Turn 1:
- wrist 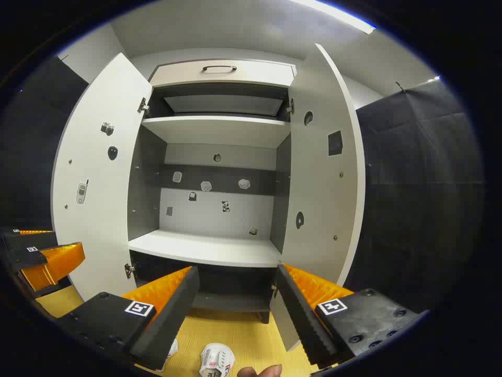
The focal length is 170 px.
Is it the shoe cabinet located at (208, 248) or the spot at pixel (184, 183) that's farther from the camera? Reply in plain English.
In this photo, of the shoe cabinet located at (208, 248) and the spot at pixel (184, 183), the more distant one is the spot at pixel (184, 183).
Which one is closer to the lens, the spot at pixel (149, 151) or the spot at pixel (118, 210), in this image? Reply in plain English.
In the comparison between the spot at pixel (149, 151) and the spot at pixel (118, 210), the closer to the camera is the spot at pixel (118, 210).
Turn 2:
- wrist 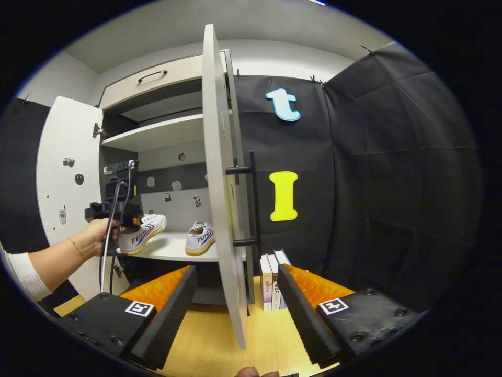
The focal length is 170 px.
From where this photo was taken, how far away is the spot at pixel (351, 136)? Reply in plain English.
From where the picture was taken, the spot at pixel (351, 136) is about 32.2 inches away.
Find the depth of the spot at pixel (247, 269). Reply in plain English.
By my estimate, the spot at pixel (247, 269) is 17.7 inches from the camera.
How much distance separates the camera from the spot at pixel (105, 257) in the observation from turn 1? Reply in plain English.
The camera depth at the spot at pixel (105, 257) in the observation from turn 1 is 10.4 inches.
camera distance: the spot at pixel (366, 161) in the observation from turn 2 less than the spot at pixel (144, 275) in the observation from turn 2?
No.
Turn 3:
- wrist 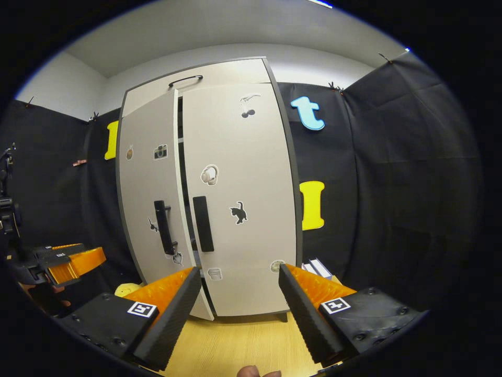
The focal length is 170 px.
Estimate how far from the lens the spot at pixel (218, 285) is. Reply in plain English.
The camera's distance to the spot at pixel (218, 285) comes out to 15.2 inches.
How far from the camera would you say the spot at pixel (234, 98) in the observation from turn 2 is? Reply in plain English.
The camera's distance to the spot at pixel (234, 98) in the observation from turn 2 comes out to 15.7 inches.
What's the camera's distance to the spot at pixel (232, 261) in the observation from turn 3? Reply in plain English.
From where the picture was taken, the spot at pixel (232, 261) in the observation from turn 3 is about 15.3 inches away.
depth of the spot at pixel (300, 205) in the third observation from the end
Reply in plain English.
The camera sees the spot at pixel (300, 205) in the third observation from the end at a depth of 14.1 inches.
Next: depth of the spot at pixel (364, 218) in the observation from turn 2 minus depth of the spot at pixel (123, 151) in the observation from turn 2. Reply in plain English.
From the viewpoint, the spot at pixel (364, 218) in the observation from turn 2 is farther than the spot at pixel (123, 151) in the observation from turn 2 by approximately 8.4 inches.
